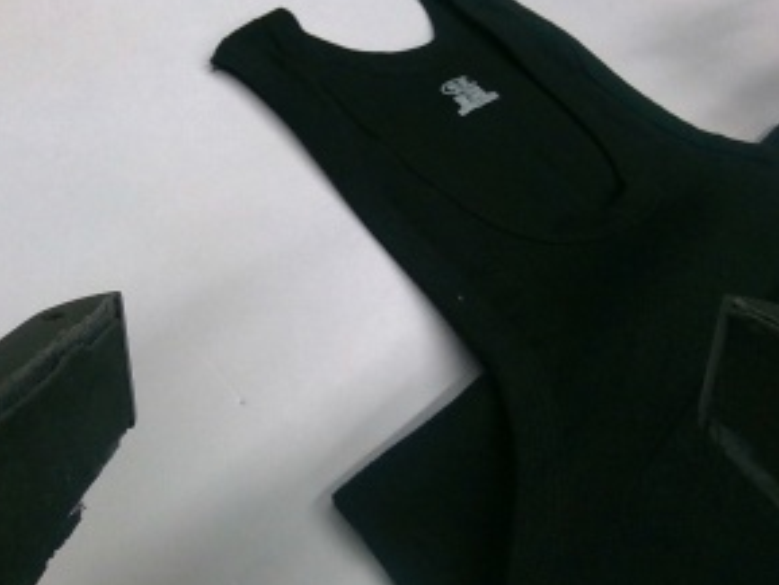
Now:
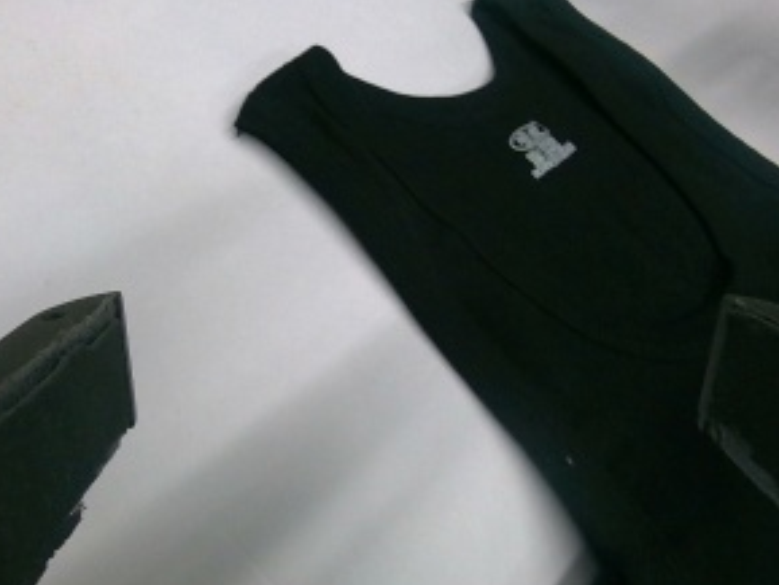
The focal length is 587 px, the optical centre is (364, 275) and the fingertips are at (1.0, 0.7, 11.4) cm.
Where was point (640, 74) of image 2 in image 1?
[562, 45]
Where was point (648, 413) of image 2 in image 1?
[537, 277]
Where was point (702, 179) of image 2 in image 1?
[608, 123]
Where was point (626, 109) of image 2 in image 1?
[547, 70]
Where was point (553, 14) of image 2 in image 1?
out of view
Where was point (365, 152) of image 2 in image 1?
[315, 85]
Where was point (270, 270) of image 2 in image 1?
[233, 164]
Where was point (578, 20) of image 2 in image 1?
[511, 4]
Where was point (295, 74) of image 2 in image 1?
[262, 28]
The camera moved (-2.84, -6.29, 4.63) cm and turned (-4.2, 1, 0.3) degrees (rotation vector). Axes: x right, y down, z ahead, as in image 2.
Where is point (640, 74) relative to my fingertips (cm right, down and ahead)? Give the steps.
Match in image 1: (562, 45)
Lens distortion: small
Corrected for the turn = (562, 45) rotated by (4.2, -1, -0.3) degrees = (555, -6)
Parallax in x = 555 − 640 = -85 px
Pixels from centre = 555 − 364 = 191 px
Depth = (focal length × move right − pixels from centre × move ahead) / parallax = (587 × (-2.84) − 191 × 4.63) / (-85) = (-1667.08 − 884.33) / (-85) = -2551.41 / (-85) = 30.0 cm
Right of the camera ≈ 14.2 cm
Down from the camera ≈ -10.4 cm
From the fingertips = (right, down, depth) − fingertips = (14.2, -10.4, 30.0) − (1.0, 0.7, 11.4) = (13.2, -11.1, 18.6) cm
Is that point where the fingertips would close? no
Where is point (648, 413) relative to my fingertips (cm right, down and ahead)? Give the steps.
Match in image 1: (537, 277)
Lens distortion: small
Corrected for the turn = (537, 277) rotated by (4.2, -1, -0.3) degrees = (526, 233)
Parallax in y = 233 − 413 = -180 px
Pixels from centre = 233 − 275 = -42 px
Depth = (focal length × move down − pixels from centre × move ahead) / parallax = (587 × (-6.29) − (-42) × 4.63) / (-180) = (-3692.23 − (-194.46)) / (-180) = -3497.77 / (-180) = 19.4 cm
Right of the camera = (x − centre x) × depth / focal length = (648 − 364) × 19.4 / 587 = 9.4 cm
Down from the camera = (y − centre y) × depth / focal length = (413 − 275) × 19.4 / 587 = 4.6 cm
From the fingertips = (right, down, depth) − fingertips = (9.4, 4.6, 19.4) − (1.0, 0.7, 11.4) = (8.4, 3.9, 8.0) cm
Is that point where the fingertips would close? no
